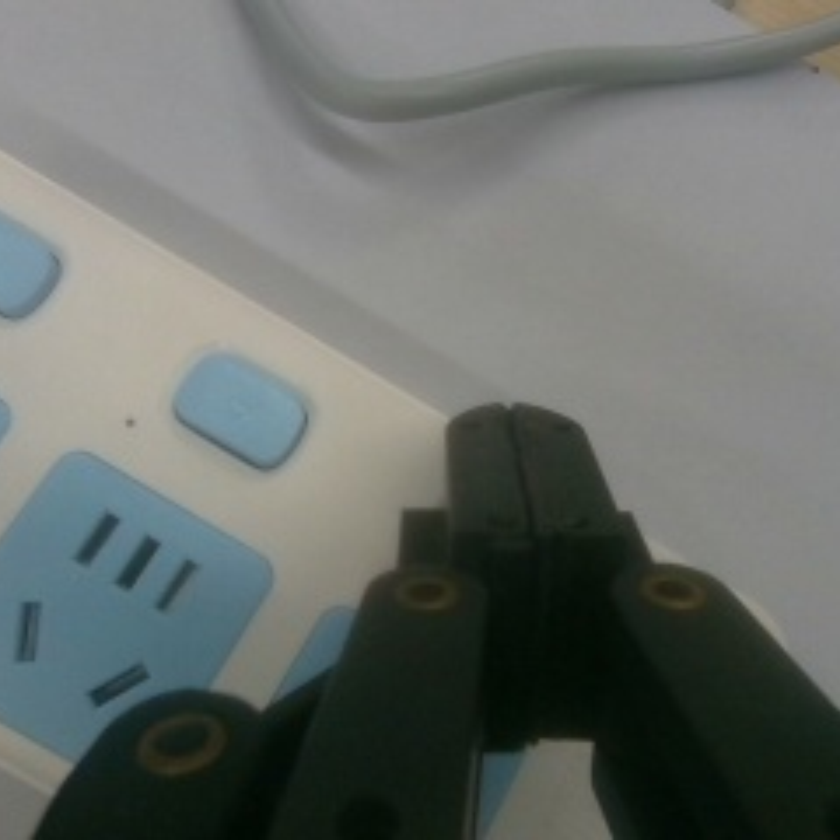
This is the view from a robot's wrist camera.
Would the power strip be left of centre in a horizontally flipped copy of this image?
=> no
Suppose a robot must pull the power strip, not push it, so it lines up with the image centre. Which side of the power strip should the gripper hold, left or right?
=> right
